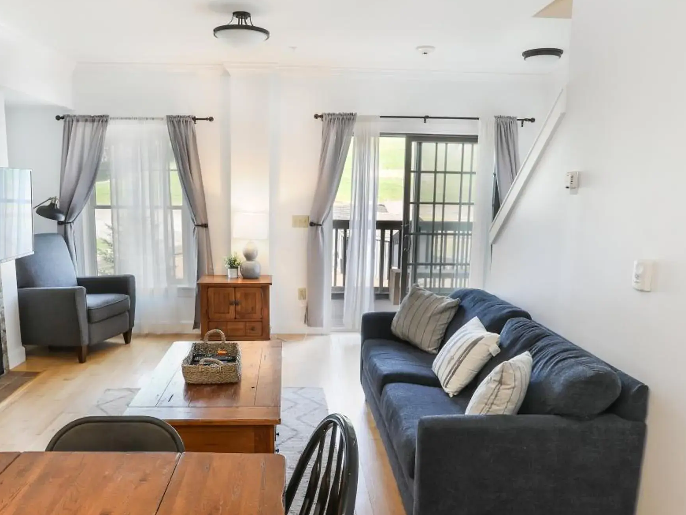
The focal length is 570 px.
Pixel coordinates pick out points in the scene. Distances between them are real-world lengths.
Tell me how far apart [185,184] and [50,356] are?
1991 millimetres

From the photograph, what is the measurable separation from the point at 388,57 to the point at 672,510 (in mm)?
4064

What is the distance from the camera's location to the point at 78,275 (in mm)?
5541

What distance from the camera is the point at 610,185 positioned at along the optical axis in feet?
8.39

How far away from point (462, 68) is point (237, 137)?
7.18 feet

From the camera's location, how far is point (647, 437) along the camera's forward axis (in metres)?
2.24

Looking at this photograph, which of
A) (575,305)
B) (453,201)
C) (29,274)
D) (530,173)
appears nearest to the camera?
(575,305)

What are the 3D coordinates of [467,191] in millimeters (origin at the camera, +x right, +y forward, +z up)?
(1231, 5840, 650)

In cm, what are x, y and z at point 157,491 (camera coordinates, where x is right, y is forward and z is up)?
(-44, 132, -56)

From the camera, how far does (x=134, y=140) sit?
550cm

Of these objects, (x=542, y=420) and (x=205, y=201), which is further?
(x=205, y=201)

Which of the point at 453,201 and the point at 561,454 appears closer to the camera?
the point at 561,454

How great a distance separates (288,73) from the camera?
18.0 ft

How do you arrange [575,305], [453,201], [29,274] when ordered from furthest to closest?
[453,201] > [29,274] > [575,305]

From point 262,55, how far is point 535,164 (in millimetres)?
2757

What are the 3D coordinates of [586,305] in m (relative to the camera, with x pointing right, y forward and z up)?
(1.14, 2.74, -0.23)

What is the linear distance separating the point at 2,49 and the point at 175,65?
1.59m

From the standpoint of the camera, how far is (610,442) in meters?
2.21

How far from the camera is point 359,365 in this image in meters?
4.71

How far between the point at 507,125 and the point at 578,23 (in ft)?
9.31

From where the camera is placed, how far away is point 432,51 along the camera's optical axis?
15.7ft

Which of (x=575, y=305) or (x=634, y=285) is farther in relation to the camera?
(x=575, y=305)

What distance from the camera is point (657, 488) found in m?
2.17
